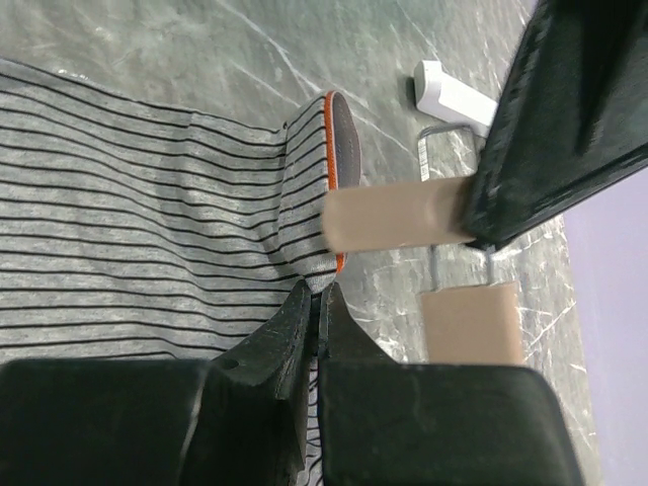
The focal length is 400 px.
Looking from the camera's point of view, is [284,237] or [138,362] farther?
[284,237]

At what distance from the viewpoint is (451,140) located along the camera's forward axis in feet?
1.178

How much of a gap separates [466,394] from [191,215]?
149mm

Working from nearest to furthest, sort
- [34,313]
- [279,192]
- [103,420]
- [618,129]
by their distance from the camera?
1. [103,420]
2. [618,129]
3. [34,313]
4. [279,192]

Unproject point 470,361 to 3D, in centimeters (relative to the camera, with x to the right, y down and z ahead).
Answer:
(4.3, 3.7, 12.2)

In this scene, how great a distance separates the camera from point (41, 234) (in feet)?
0.442

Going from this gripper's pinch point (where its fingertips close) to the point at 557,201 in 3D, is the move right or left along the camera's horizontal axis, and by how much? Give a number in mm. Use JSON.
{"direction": "right", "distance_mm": 69}

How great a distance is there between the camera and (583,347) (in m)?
0.537

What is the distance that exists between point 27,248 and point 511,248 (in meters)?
0.408

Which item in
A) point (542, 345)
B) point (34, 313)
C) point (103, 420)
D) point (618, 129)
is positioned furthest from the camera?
point (542, 345)

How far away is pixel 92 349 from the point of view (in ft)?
0.453

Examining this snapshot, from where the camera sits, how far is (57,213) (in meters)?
0.138

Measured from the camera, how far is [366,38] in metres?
0.292

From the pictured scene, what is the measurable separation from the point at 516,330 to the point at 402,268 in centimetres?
16.1

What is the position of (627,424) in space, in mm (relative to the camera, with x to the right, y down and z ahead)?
(378, 235, 504)

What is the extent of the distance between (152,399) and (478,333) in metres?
0.109

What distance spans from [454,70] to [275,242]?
0.313m

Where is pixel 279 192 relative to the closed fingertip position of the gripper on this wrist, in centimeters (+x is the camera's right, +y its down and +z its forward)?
(-1.6, -3.9, 1.9)

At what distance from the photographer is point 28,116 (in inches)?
5.39

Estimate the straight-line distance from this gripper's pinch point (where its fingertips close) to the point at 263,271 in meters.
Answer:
0.027

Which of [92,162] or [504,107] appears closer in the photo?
[504,107]

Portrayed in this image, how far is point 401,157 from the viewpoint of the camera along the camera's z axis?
30.2 cm

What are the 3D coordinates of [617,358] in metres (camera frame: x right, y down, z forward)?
(0.371, 0.153, 0.512)

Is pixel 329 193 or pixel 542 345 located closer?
pixel 329 193

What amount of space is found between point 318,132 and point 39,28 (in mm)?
112

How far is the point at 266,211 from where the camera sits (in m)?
0.166

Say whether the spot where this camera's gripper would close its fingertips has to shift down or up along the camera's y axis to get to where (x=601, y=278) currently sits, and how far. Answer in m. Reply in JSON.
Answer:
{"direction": "down", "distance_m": 0.032}
